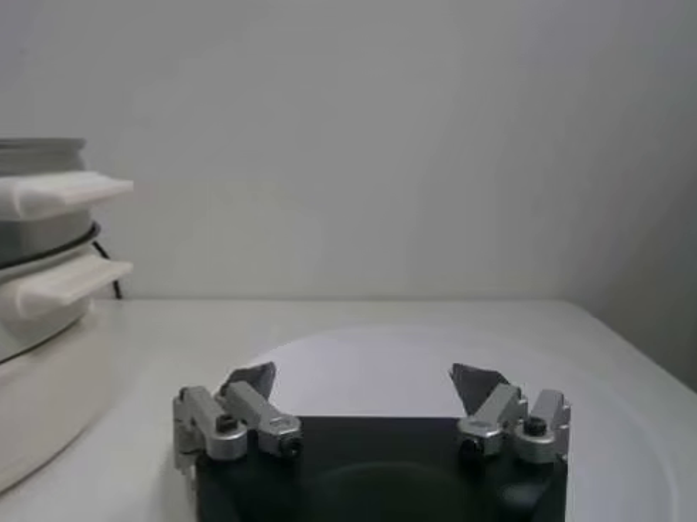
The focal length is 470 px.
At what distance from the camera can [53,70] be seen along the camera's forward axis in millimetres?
577

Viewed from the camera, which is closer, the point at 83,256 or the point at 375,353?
the point at 83,256

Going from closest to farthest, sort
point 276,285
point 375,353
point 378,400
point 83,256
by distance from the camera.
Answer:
point 83,256, point 378,400, point 375,353, point 276,285

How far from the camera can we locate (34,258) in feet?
0.942

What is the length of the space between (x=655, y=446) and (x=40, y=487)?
40.1 cm

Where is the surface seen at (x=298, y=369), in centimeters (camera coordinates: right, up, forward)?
(-4.5, -9.8, 41.8)

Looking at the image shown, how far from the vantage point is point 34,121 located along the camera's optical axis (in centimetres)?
59.3

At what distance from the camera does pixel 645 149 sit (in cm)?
59.0

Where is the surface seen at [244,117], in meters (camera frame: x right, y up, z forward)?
(-0.132, 0.182, 0.587)

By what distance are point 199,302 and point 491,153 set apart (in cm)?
43.6

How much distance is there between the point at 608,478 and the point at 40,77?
726mm

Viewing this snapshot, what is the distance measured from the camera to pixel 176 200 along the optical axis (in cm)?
61.6

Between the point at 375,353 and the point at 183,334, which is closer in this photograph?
the point at 375,353

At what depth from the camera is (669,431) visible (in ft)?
1.181

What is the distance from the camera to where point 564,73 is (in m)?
0.565

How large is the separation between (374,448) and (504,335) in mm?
430

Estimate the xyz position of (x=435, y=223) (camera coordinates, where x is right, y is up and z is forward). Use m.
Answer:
(0.115, 0.050, 0.621)

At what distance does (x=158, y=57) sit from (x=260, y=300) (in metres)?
0.336

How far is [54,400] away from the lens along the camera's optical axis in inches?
12.31

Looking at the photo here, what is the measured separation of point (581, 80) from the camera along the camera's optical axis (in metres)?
0.568

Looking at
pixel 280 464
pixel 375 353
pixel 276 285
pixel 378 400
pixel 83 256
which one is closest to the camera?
pixel 280 464

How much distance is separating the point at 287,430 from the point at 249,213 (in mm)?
502

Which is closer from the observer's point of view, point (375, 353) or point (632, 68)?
point (375, 353)
